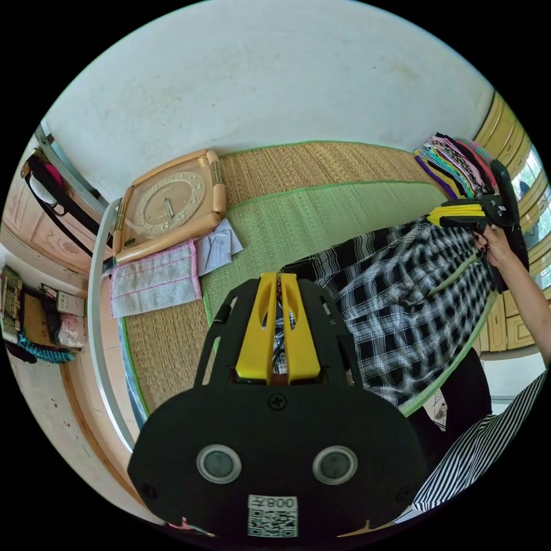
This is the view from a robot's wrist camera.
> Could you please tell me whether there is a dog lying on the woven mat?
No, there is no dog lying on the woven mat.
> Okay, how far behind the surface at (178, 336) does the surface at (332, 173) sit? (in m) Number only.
0.13
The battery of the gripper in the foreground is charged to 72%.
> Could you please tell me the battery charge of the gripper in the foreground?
The gripper's battery is charged to 72%.
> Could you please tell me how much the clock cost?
I'm afraid the photo can't tell me what the clock cost.
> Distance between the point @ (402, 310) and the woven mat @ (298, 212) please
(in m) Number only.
0.34
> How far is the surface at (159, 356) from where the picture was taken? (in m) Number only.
0.27
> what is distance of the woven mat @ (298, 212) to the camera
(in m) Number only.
0.37
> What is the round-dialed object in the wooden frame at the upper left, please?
A clock.
